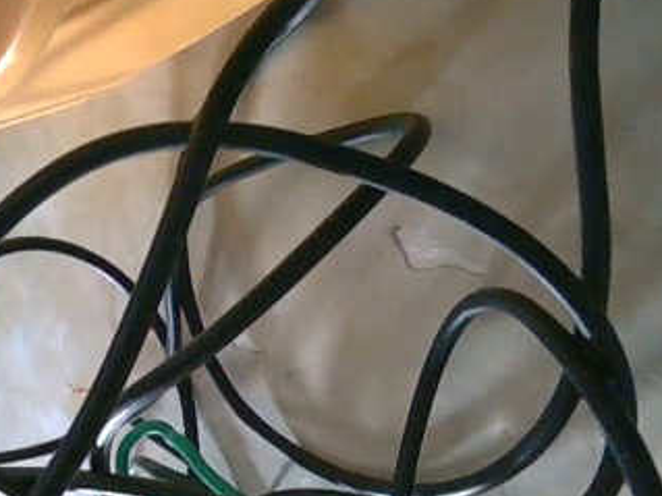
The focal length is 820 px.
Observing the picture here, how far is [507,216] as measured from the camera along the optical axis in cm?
11.9

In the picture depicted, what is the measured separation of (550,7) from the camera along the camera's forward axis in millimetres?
107

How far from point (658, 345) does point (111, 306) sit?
0.427ft

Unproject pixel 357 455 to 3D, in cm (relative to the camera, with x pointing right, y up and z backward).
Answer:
(0.5, -3.9, -15.2)

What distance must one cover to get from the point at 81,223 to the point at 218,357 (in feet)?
0.173

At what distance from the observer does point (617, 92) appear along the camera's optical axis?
105mm

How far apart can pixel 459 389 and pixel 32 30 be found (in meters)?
0.088

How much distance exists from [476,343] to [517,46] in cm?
4.4

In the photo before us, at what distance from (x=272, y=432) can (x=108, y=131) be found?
74 millimetres

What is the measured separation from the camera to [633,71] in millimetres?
103

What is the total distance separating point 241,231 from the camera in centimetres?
15.7

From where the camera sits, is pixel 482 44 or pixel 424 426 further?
pixel 424 426

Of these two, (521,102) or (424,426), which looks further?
(424,426)

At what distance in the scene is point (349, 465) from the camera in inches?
6.09

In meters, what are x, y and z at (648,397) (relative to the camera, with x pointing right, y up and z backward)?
(0.041, -0.020, -0.112)

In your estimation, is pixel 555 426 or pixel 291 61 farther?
pixel 291 61

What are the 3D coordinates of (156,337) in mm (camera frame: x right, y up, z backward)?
(-40, -21, -186)

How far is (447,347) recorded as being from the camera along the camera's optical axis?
129mm

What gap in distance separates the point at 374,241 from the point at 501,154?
2.7cm

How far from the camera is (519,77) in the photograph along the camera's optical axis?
4.42 inches

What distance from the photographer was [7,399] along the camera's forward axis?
0.260 meters
